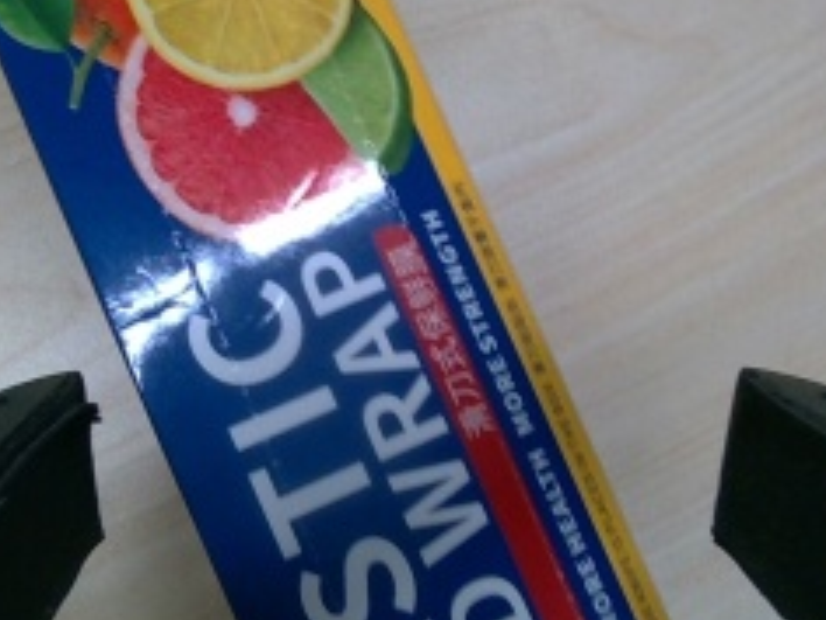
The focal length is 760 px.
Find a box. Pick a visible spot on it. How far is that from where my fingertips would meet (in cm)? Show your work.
Where the fingertips would meet: at (397, 411), depth ≈ 11.4 cm
Box: at (386, 471), depth ≈ 9.6 cm
Ahead = object depth - fingertip depth = 9.6 - 11.4 = -1.8 cm
Right of the fingertips ≈ -0.3 cm
Down from the fingertips ≈ 0.6 cm
Straight-line distance = √(ahead² + right² + down²) = √((-1.8)² + (-0.3)² + 0.6²) = 1.9 cm
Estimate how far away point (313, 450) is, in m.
0.095
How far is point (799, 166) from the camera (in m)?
0.167
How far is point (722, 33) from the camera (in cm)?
16.7
